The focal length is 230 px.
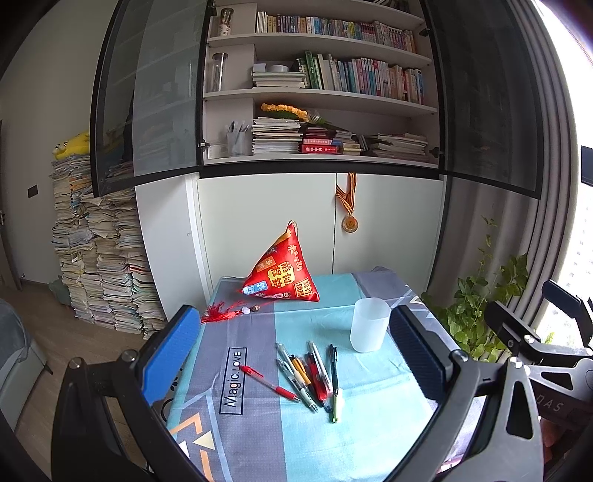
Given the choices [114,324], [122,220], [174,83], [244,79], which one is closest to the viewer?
[174,83]

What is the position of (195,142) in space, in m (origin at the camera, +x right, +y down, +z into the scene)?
(-0.358, -0.352, 0.686)

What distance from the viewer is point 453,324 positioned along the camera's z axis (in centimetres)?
55.2

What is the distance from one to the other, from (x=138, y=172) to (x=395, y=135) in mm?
1081

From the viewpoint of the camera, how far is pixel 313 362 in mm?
383

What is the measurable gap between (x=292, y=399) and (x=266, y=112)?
3.138ft

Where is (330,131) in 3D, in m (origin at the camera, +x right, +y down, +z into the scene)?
(0.143, -0.486, 0.907)

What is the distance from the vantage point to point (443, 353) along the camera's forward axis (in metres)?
0.066

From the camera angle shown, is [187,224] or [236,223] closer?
[187,224]

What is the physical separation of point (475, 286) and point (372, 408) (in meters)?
0.605

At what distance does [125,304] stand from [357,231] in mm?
1247

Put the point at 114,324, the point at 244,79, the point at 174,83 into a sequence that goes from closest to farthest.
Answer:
the point at 174,83 < the point at 244,79 < the point at 114,324

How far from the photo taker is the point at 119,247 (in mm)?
816

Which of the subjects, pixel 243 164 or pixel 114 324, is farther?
pixel 114 324

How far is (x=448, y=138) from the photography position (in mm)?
770

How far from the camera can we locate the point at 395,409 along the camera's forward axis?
274 mm

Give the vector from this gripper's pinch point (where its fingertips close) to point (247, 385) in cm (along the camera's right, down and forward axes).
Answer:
(-8.9, 21.6, 20.4)

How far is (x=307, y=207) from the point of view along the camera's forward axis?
83.5 centimetres

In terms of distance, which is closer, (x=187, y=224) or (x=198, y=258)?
(x=187, y=224)

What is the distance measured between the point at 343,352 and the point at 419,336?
0.386 metres

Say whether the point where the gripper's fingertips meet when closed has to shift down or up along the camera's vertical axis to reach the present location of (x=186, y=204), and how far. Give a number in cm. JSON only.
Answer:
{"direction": "up", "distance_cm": 17.0}

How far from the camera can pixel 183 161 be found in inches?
27.27

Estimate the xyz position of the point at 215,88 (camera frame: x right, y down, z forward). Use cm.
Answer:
(-31.3, -58.7, 68.4)

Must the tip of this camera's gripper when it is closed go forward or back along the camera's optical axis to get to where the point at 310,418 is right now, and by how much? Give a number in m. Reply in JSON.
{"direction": "forward", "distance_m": 0.145}

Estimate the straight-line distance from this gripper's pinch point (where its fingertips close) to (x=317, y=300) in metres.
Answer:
0.470

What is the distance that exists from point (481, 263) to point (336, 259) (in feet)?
1.875

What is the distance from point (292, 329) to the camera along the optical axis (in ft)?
1.588
